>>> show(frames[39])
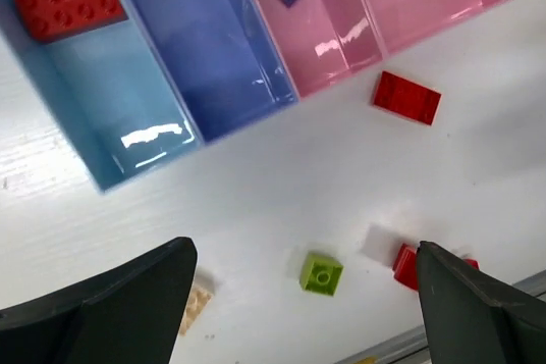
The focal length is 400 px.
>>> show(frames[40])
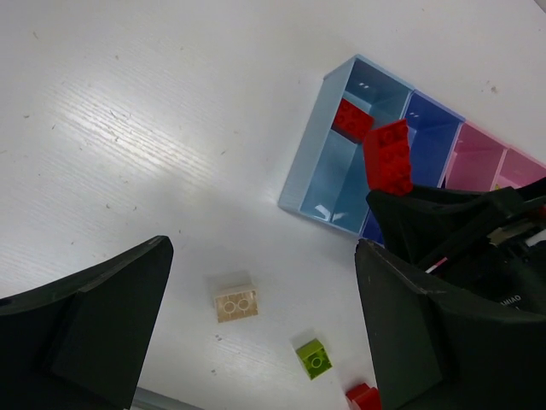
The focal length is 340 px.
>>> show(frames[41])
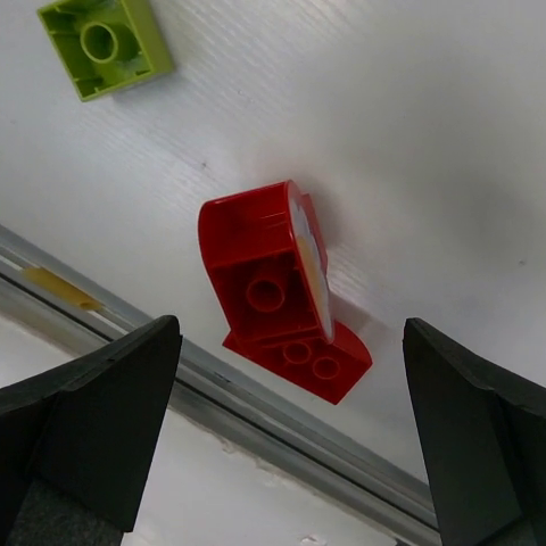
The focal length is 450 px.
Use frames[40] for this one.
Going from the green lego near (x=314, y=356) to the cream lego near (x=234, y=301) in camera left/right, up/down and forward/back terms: 9.2 cm to the left, 7.8 cm up and 3.7 cm back.
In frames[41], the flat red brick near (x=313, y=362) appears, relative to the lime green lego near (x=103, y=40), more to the right.
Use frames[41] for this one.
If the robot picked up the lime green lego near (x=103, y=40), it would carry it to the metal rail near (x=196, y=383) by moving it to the right in the frame.
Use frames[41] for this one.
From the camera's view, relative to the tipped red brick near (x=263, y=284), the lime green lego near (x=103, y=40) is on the left.
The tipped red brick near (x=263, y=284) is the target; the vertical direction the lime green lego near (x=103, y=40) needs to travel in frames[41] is down.
